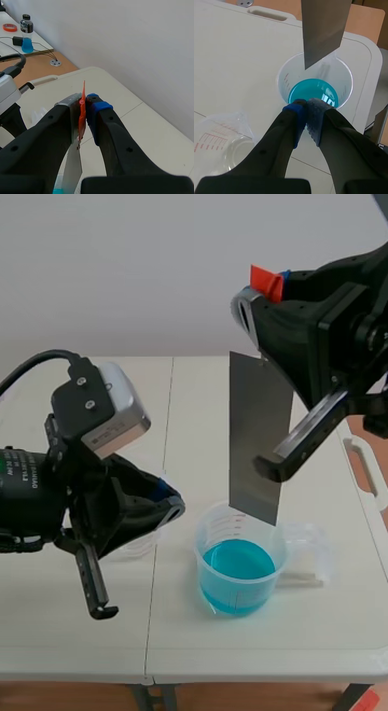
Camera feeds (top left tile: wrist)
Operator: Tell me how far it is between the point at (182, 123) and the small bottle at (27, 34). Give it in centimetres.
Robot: 97.4 centimetres
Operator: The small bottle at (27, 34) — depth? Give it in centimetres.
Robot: 95.4 centimetres
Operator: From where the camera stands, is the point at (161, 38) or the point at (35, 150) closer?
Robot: The point at (35, 150)
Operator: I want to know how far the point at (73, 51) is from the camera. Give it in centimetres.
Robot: 102.2 centimetres
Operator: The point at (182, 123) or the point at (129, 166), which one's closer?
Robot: The point at (129, 166)
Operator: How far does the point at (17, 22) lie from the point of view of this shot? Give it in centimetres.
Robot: 127.2 centimetres
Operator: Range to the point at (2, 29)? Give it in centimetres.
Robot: 113.0 centimetres
